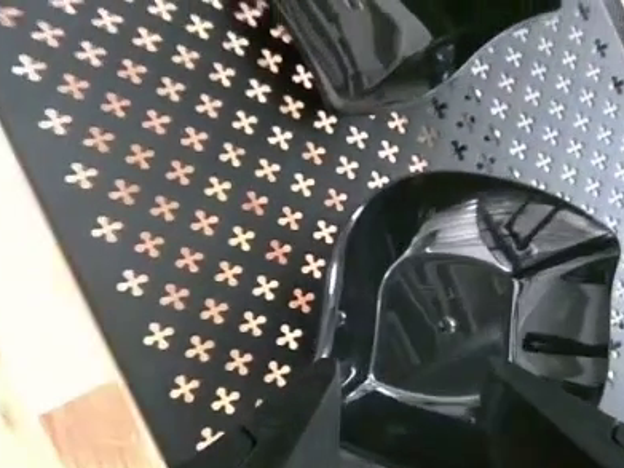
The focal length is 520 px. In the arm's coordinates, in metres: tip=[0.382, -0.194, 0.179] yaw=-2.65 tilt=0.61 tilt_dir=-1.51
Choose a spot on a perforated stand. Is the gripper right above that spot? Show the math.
Perforated stand: at (168, 208)
Spot straight below the gripper: (358, 378)
Offset right in the picture: about -0.057 m
Offset up in the picture: about 0.046 m
Picture right, in the arm's axes = (cos(yaw), sin(yaw)) = (cos(-2.65), sin(-2.65)) = (-0.882, -0.472)
Picture up, in the arm's axes = (-sin(yaw), cos(yaw)) = (0.472, -0.882)
Move = offset right * picture right + offset up * picture up = -0.057 * (-0.882, -0.472) + 0.046 * (0.472, -0.882) = (0.072, -0.014) m
New position = tip + move = (0.382, -0.194) + (0.072, -0.014) = (0.454, -0.208) m
Distance to move = sqrt(0.072^2 + (-0.014)^2) = 0.073 m
Lined up (within 0.02 m)? 0.073 >= 0.02, so no
